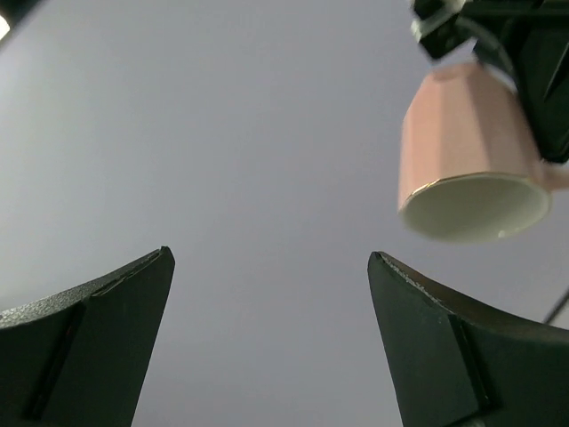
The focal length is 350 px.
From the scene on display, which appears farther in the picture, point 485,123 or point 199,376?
point 199,376

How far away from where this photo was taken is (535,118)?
8.52 inches

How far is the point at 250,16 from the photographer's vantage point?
656 mm

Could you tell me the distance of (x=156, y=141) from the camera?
2.122 feet

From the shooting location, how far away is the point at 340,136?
635 mm

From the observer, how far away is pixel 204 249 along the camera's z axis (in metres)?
0.634

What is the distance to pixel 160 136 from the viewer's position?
0.648 m

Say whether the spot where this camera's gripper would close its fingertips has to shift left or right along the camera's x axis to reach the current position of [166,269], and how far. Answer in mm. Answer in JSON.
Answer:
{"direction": "left", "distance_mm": 42}

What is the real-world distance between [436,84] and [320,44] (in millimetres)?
473

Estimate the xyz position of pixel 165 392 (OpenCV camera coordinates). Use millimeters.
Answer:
(-212, 320, 623)

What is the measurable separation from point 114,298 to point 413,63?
0.683 metres

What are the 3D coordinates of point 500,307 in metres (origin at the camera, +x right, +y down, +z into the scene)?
(0.382, 0.161, 0.605)

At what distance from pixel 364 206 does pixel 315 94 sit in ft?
0.738

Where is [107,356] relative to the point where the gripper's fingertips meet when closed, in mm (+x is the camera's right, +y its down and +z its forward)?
(-43, 22, -53)

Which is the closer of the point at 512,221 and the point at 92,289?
the point at 92,289

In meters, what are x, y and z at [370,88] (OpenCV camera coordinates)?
(0.160, -0.234, 0.638)

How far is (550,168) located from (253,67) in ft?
1.818

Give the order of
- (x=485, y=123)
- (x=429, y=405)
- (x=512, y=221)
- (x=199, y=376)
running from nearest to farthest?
1. (x=429, y=405)
2. (x=485, y=123)
3. (x=512, y=221)
4. (x=199, y=376)

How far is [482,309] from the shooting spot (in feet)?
0.279

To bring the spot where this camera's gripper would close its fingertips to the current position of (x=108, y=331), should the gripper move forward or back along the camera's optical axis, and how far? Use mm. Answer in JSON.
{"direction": "back", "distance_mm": 53}

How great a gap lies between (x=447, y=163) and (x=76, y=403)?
202 mm

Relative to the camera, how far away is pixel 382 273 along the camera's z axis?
13.2 centimetres

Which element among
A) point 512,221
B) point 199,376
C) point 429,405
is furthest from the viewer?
point 199,376

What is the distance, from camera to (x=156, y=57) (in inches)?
25.89

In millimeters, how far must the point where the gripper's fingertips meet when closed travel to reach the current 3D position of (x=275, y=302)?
495

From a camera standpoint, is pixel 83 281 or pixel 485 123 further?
pixel 83 281
